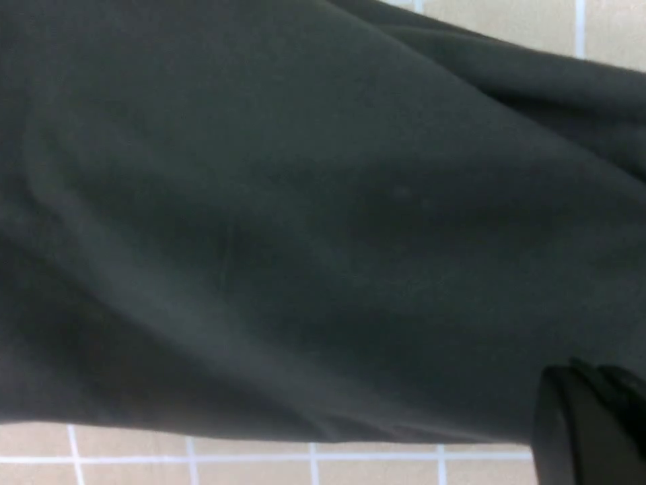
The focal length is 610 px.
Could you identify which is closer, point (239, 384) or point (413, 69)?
point (413, 69)

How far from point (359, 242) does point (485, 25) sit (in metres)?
0.073

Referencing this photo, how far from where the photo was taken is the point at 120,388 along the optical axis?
0.208 m

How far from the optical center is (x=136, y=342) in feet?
0.683

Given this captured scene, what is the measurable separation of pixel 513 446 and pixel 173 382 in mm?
117

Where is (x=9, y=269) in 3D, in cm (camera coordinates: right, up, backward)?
(-10.3, -0.9, -20.9)

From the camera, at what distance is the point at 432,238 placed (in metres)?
0.187

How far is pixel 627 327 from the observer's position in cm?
18.6

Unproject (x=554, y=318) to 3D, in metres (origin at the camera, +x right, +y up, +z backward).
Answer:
(0.073, -0.024, -0.189)

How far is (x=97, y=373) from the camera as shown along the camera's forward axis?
20.8 cm

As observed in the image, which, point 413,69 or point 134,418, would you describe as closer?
point 413,69

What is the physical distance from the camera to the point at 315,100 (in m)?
0.183

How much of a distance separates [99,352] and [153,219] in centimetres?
5.0

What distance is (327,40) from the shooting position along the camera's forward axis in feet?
0.582

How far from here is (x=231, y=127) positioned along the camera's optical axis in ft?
0.626

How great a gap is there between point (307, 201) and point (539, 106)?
0.245 ft

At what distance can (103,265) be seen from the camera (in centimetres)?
20.1

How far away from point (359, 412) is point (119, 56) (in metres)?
0.135

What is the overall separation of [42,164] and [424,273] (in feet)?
0.415

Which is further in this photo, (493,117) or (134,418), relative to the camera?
(134,418)

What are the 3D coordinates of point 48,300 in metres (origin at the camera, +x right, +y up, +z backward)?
(-0.091, -0.019, -0.210)
